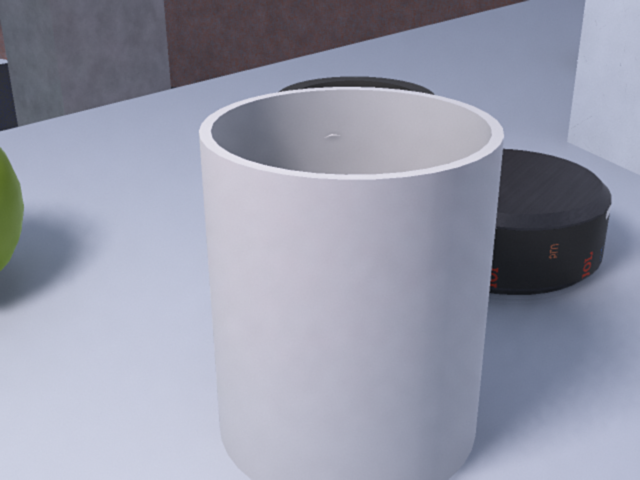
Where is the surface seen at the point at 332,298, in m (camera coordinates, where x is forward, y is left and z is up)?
(0.192, -0.003, -0.014)

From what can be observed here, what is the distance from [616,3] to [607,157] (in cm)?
8.5

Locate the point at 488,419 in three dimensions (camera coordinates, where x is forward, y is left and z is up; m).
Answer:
(0.254, -0.052, -0.056)

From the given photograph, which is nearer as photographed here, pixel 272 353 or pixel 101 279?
pixel 272 353

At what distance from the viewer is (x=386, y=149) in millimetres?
254

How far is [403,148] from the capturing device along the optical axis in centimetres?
25.1

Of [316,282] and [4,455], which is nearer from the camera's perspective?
[316,282]

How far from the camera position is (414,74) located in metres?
0.651

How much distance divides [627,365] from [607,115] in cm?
22.1

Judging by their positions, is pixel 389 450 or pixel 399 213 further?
pixel 389 450

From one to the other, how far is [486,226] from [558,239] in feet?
0.388

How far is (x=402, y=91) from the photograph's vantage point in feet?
0.806

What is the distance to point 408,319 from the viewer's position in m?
0.197

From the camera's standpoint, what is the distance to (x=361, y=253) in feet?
0.613

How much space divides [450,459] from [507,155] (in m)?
0.181

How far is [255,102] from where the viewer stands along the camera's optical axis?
0.238 m

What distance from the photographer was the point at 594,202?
1.054 ft

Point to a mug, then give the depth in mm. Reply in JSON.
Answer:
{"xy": [349, 279], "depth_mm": 190}
